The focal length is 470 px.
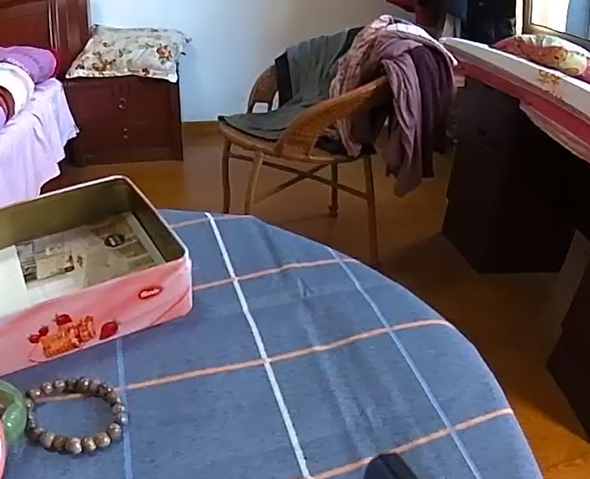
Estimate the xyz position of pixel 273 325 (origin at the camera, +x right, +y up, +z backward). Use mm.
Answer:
(-14, -59, -316)

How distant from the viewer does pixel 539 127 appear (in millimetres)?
1197

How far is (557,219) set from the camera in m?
1.528

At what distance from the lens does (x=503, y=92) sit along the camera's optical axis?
1.308 meters

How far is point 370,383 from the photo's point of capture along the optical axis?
10.88 inches

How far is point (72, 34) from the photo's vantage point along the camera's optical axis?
189.1 cm

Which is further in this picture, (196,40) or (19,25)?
(196,40)

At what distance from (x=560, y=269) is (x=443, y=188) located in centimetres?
71.0

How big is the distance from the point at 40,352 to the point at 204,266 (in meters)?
0.149

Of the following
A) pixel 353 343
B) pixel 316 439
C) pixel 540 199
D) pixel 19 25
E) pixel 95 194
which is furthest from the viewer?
pixel 19 25

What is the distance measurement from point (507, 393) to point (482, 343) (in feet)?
0.615

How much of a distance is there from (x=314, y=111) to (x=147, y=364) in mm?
921

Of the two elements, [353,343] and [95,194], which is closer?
[353,343]

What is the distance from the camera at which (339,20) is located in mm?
2390

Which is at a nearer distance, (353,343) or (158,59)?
(353,343)

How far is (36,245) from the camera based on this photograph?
364mm

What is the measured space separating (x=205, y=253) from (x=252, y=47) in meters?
2.238

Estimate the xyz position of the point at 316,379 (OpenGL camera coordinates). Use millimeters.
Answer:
(15, -84, -277)

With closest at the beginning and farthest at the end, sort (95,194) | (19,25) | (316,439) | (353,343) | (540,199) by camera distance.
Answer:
1. (316,439)
2. (353,343)
3. (95,194)
4. (540,199)
5. (19,25)

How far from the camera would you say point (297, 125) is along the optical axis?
1.128m

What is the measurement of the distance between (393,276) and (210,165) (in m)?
1.076

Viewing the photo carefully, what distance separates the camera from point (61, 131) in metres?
1.768

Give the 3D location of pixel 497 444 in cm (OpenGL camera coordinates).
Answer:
(12.7, -11.0, -23.8)
